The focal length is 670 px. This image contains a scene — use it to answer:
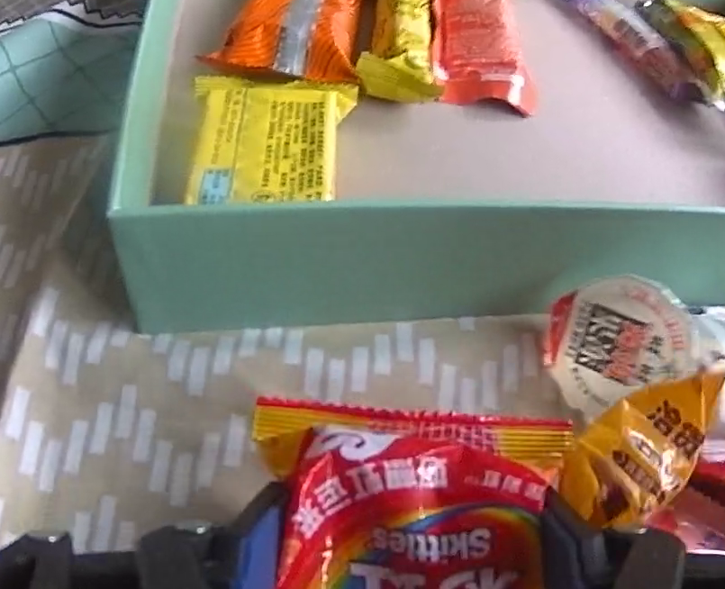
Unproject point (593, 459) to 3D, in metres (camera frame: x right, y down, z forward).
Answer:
(0.055, 0.039, 0.150)

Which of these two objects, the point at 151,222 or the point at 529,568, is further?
the point at 151,222

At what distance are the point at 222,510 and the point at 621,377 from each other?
5.06 inches

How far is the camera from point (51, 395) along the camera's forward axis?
19.1 centimetres

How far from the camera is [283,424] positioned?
0.509 ft

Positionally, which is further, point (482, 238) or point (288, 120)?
point (288, 120)

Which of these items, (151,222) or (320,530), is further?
(151,222)

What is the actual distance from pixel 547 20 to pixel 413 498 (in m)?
0.307

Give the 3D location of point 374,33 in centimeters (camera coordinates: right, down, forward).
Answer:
(0.4, -12.1, 29.5)

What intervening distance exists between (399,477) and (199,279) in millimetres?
86

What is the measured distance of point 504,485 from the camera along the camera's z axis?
0.441ft

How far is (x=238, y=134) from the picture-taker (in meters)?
0.235

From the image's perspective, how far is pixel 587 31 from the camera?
0.349 m

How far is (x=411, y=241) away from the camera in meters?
0.186

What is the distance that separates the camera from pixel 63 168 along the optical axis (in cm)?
24.2

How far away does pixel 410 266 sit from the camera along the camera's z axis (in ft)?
0.643

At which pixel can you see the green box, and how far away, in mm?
(527, 275), 208 mm
